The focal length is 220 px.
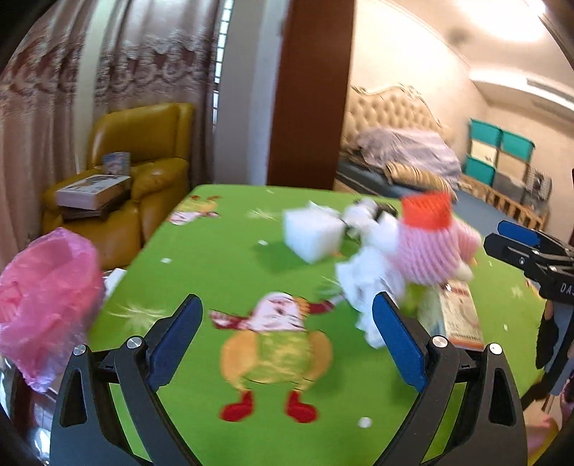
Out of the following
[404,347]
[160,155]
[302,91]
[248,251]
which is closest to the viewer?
[404,347]

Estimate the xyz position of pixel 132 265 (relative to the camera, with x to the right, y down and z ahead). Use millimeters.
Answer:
(-219, 39, 249)

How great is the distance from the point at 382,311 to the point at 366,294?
10.8cm

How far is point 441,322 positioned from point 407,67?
2.85 meters

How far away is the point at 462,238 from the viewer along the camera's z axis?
286 millimetres

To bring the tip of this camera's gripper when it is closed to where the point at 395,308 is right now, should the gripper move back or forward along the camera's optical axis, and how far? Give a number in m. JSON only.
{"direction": "back", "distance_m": 0.040}

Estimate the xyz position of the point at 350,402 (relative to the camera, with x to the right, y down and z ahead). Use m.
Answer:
(0.050, 0.135, 0.138)

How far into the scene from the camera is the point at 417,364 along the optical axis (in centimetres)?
6.2

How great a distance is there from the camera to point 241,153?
1.49 metres

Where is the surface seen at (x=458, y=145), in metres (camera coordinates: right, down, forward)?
(2.509, -1.359, 2.364)

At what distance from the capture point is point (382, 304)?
0.10m

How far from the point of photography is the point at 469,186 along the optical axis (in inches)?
97.03

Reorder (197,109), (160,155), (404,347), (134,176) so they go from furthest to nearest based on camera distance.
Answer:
(197,109), (160,155), (134,176), (404,347)

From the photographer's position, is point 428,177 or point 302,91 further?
point 428,177

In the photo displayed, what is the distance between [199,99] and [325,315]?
5.705ft

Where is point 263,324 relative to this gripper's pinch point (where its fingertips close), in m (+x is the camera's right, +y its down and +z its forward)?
(-0.025, 0.052, 0.075)

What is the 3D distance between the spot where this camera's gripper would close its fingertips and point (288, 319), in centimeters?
9.7

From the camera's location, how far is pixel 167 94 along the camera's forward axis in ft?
4.13

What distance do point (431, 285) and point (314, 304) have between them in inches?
5.26

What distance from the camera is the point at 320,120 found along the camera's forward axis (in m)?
0.73

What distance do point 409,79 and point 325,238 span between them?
271.9 cm

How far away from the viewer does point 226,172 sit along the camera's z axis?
1541mm

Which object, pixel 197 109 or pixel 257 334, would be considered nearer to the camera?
pixel 257 334

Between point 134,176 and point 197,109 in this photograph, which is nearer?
point 134,176

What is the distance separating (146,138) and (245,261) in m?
1.39

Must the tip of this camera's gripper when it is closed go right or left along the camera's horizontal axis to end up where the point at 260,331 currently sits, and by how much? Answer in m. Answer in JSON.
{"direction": "left", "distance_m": 0.027}

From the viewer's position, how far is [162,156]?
3.973ft
